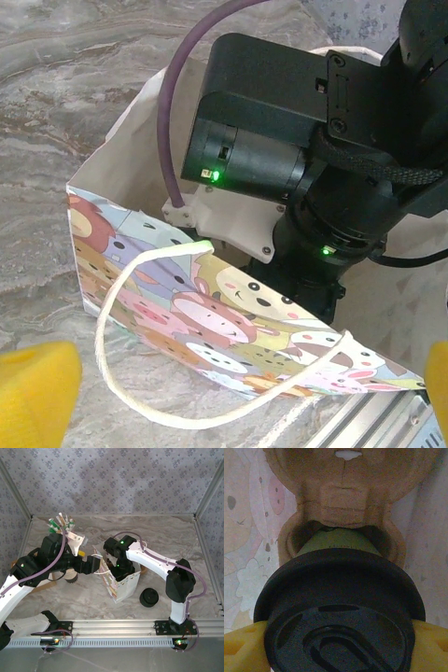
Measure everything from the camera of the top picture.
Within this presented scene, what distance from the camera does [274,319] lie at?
0.641ft

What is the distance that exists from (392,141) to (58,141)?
43.1cm

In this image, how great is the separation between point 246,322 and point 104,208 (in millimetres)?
102

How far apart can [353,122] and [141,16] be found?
575mm

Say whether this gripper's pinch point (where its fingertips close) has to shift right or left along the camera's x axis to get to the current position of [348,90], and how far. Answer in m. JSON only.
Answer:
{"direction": "right", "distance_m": 0.045}

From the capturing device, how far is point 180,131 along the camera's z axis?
24.0 centimetres

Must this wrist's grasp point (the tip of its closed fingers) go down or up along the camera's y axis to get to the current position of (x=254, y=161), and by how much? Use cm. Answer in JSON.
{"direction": "up", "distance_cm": 6.3}

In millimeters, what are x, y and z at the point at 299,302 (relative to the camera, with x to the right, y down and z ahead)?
(49, 52, 237)

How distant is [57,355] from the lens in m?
0.09

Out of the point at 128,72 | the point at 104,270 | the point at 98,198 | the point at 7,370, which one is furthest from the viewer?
the point at 128,72

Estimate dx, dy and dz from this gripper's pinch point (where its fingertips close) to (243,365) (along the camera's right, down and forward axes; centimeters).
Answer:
(0.8, 7.5, 19.3)

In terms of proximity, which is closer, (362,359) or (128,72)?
(362,359)

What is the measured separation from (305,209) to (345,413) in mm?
345

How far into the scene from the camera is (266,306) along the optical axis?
188 millimetres

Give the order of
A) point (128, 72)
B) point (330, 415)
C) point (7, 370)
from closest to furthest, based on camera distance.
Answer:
point (7, 370), point (330, 415), point (128, 72)

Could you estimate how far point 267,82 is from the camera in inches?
5.68

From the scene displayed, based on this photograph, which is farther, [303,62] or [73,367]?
[303,62]

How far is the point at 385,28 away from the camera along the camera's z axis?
71.1cm

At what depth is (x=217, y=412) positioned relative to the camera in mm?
392

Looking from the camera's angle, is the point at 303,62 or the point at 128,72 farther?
the point at 128,72

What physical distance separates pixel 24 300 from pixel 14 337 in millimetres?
37

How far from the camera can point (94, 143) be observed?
18.93 inches

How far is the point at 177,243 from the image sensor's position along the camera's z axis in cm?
18.0

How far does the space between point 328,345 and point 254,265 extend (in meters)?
0.07

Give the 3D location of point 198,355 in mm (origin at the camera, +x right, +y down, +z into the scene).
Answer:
(-21, 115, 321)

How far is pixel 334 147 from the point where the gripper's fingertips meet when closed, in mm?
90

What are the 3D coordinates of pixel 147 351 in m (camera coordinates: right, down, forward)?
(-0.082, 0.137, 0.398)
